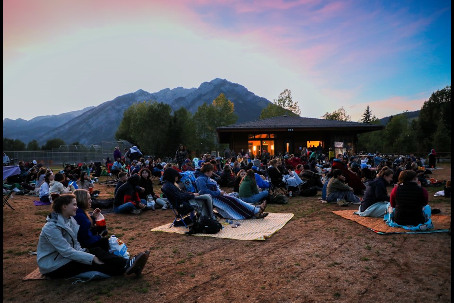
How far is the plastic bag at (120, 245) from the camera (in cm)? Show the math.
Opposite edges: (108, 240), (129, 256)
Actual size ≈ 36.8 cm
Size in the image = √((129 − 108)² + (256 − 240)²) = 26 px
Focal length ≈ 290 px
Depth = focal length × actual size / size in the image = 290 × 36.8 / 26 = 410.5 cm
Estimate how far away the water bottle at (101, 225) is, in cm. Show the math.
Opposite edges: (99, 212), (103, 236)
Actual size ≈ 36.9 cm
Size in the image = √((103 − 99)² + (236 − 212)²) = 24 px
Depth = focal length × actual size / size in the image = 290 × 36.9 / 24 = 445.9 cm
